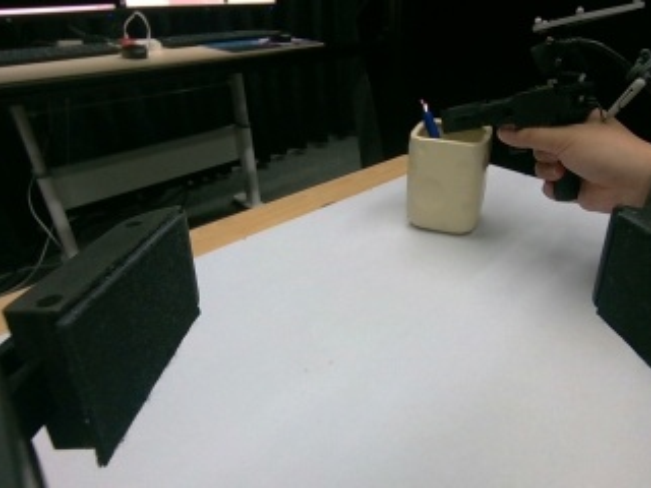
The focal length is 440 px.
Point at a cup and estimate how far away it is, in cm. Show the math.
Location: (448, 157)
Endpoints: (407, 175), (484, 181)
Size in pixels = √((484 − 407)² + (181 − 175)²) = 77 px
Physical size ≈ 8.0 cm
Distance from the camera = focal length × physical size / size in pixels = 440 × 8.0 / 77 = 45.7 cm
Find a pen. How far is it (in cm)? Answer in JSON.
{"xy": [432, 127], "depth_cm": 48.2}
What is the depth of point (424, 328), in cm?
36.1
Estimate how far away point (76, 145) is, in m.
1.715
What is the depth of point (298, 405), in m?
0.295
